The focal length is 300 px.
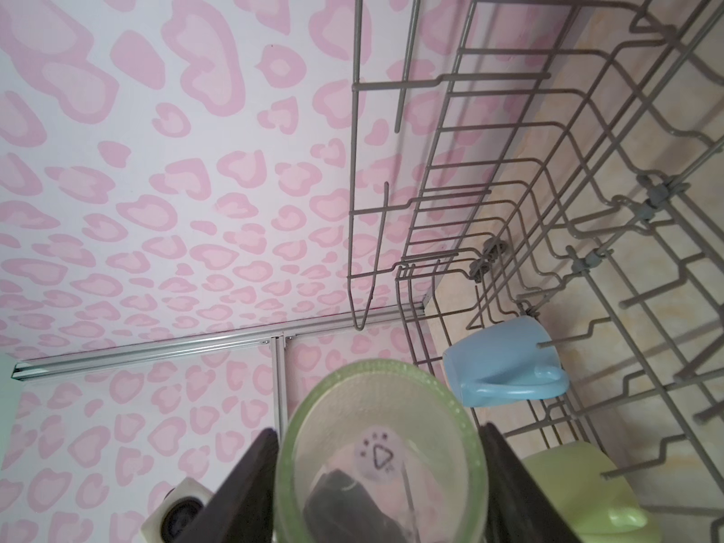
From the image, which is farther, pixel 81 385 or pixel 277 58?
pixel 81 385

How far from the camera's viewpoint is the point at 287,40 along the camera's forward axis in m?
0.301

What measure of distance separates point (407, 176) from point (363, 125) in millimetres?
110

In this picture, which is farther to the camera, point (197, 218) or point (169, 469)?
point (169, 469)

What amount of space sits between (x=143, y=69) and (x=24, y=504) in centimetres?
81.4

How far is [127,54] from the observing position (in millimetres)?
295

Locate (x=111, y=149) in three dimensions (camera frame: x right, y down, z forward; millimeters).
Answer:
(-291, -134, 367)

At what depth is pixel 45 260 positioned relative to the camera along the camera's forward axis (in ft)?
1.611

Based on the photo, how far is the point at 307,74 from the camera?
329 mm

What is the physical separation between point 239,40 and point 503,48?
27.7 centimetres

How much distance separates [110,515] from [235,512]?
823mm

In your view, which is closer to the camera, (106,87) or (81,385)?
(106,87)

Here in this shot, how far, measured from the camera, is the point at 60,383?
712 mm

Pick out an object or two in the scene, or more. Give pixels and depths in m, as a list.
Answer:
- yellow-green mug [586,493]: 0.247 m

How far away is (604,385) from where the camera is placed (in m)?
0.309

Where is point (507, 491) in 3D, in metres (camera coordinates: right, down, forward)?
(0.033, 0.046, 0.066)

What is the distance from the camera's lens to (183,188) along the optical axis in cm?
42.6

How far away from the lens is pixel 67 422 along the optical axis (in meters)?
0.681
